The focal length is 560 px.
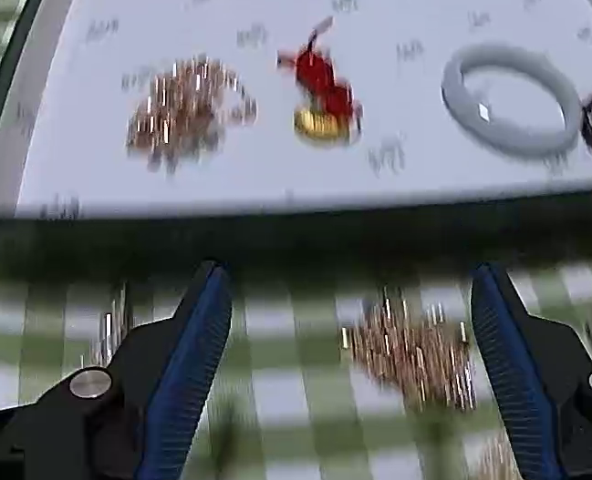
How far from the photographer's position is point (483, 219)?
0.172 meters

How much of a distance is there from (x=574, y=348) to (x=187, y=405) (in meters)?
0.065

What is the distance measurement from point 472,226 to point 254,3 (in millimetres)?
164

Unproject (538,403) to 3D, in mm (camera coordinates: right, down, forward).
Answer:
(35, 26, 77)

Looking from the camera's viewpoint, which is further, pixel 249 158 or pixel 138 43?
pixel 138 43

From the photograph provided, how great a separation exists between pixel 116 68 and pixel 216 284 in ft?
0.501

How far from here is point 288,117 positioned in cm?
22.0

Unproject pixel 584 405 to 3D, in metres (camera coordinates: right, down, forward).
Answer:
(0.042, 0.027, 0.075)

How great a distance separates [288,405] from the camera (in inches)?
6.22

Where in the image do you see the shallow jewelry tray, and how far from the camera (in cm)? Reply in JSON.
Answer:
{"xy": [25, 59], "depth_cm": 19.3}

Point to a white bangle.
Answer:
(513, 109)

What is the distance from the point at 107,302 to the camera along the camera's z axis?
0.169 meters

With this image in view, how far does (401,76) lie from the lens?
243 mm

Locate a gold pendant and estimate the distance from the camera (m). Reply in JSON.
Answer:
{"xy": [326, 100], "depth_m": 0.216}

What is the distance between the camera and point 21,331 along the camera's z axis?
16.0 cm

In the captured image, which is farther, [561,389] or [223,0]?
[223,0]

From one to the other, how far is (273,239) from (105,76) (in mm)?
115

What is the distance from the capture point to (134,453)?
0.239 ft

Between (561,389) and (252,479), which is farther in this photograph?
(252,479)

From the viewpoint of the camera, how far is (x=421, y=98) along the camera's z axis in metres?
0.235
